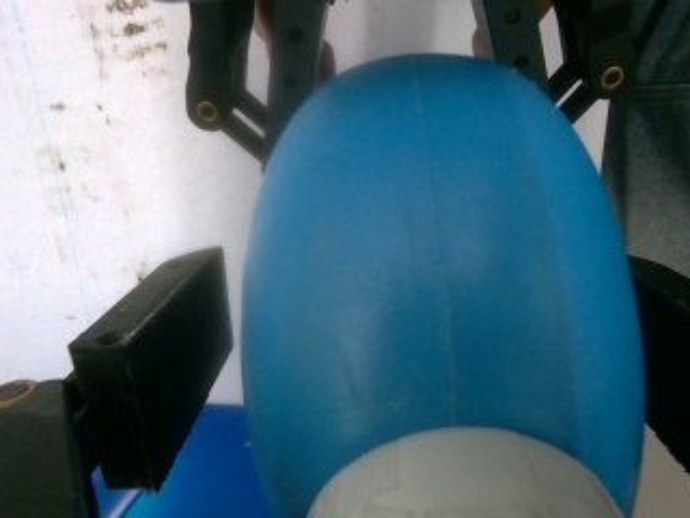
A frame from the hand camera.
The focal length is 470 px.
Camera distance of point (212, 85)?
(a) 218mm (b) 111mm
(b)
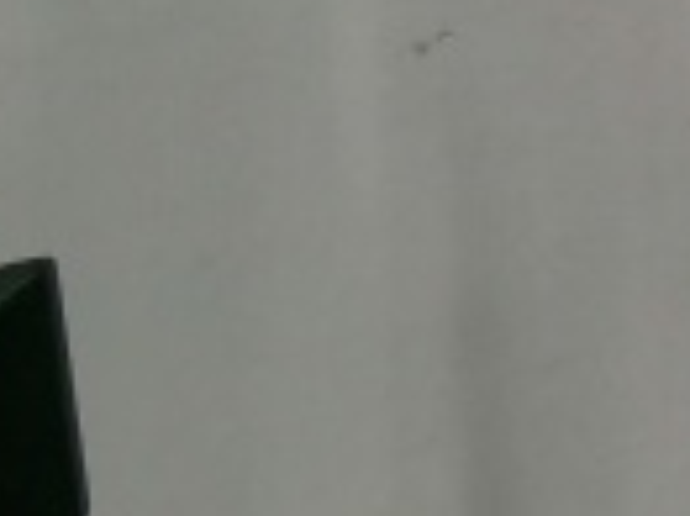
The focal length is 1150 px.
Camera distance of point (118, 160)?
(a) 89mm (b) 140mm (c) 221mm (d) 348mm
(c)
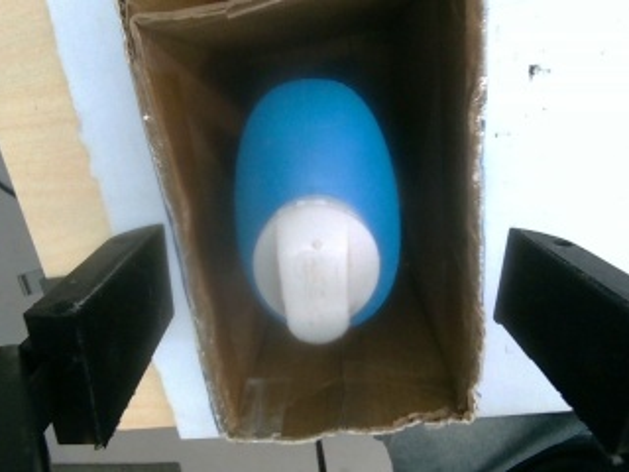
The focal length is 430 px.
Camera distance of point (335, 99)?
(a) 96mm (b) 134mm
(b)
